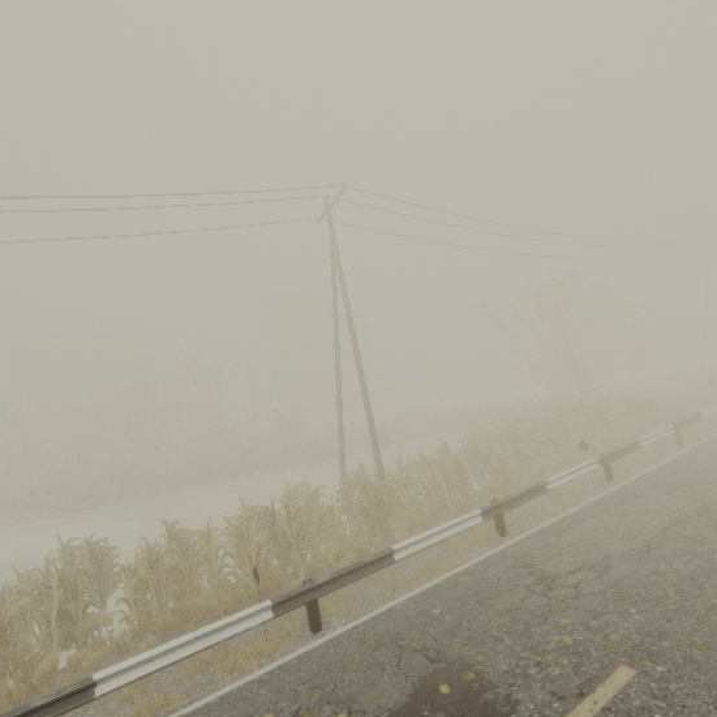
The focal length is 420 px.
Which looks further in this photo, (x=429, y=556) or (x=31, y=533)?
(x=31, y=533)

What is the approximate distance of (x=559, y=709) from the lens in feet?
14.6

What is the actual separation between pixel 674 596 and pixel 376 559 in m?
4.53

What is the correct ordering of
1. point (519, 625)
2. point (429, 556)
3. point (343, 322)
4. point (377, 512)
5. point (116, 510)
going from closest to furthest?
point (519, 625)
point (429, 556)
point (377, 512)
point (116, 510)
point (343, 322)

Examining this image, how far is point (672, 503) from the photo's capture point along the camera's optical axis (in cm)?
964

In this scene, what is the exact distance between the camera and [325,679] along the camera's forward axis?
222 inches

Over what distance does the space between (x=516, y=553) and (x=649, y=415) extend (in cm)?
1413

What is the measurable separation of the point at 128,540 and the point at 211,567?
33.0 feet

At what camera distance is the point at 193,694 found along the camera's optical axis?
6.09 m

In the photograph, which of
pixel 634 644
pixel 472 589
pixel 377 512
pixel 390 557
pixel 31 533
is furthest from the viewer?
pixel 31 533

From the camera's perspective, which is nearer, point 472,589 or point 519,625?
point 519,625

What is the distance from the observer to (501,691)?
4855 millimetres

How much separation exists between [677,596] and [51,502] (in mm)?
32549

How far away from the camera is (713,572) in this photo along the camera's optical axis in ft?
21.5

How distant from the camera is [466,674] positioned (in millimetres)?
5198

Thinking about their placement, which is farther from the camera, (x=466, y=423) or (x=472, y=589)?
(x=466, y=423)

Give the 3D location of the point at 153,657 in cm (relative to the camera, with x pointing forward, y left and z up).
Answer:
(572, 289, -421)

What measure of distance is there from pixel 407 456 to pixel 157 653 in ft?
68.7

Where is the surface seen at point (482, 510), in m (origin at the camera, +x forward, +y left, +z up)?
(9.44, -2.77, -3.43)

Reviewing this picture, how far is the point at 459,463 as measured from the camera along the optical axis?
576 inches
